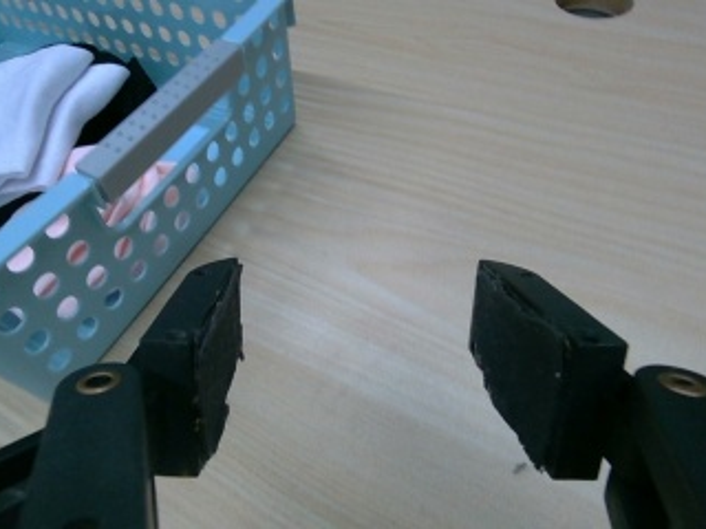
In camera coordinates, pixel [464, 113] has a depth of 280 millimetres.
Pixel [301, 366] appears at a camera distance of 192 millimetres.
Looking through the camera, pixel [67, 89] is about 240 millimetres away.
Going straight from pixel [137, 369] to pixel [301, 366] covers 126 millimetres.
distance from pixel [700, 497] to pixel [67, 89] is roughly 289 millimetres
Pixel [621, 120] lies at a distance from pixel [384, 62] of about 142 millimetres.
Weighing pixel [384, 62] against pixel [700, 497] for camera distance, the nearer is pixel [700, 497].
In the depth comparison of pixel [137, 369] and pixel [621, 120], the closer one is pixel [137, 369].
